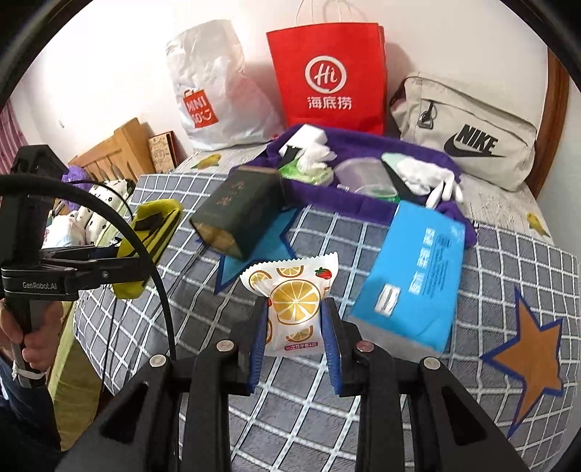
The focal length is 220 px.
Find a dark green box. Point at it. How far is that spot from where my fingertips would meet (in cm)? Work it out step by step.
Where the fingertips would meet: pixel (297, 308), depth ≈ 12.9 cm
Dark green box: pixel (236, 211), depth ≈ 25.6 cm
Ahead = object depth - fingertip depth = 25.6 - 12.9 = 12.7 cm
Right of the fingertips ≈ -7.1 cm
Down from the fingertips ≈ -7.9 cm
Total distance = √(ahead² + right² + down²) = √(12.7² + (-7.1)² + (-7.9)²) = 16.6 cm
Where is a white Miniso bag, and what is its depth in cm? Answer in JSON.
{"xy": [214, 91], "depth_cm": 36.2}
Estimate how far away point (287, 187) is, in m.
0.32
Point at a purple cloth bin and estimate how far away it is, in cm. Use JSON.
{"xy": [363, 142], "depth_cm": 40.6}
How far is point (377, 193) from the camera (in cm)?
30.6
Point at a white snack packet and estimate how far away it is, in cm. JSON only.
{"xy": [294, 301], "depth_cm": 12.6}
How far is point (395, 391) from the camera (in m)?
0.05
